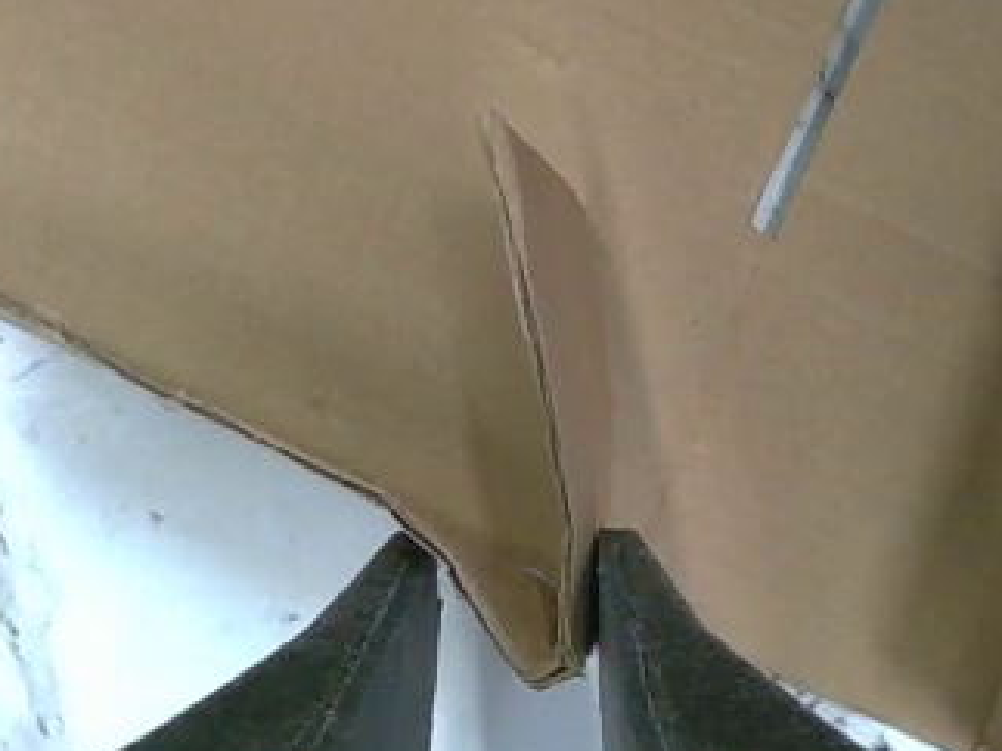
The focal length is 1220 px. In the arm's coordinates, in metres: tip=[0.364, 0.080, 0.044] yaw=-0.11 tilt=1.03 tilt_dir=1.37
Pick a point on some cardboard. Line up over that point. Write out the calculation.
Cardboard: pixel (324, 29)
Going straight down, the gripper lands at: (503, 567)
Gap right in the picture ≈ -0.027 m
Gap up in the picture ≈ 0.083 m
Picture right, in the arm's axes = (cos(yaw), sin(yaw)) = (cos(-0.11), sin(-0.11)) = (0.994, -0.110)
Picture up, in the arm's axes = (-sin(yaw), cos(yaw)) = (0.110, 0.994)
Move = gap right × picture right + gap up × picture up = -0.027 × (0.994, -0.110) + 0.083 × (0.110, 0.994) = (-0.018, 0.085) m
Goal = tip + move = (0.364, 0.080) + (-0.018, 0.085) = (0.346, 0.165) m
Length of the move = √((-0.018)² + 0.085²) = 0.087 m
Lined up before moving (within 0.02 m)? 0.087 ≥ 0.02, so no
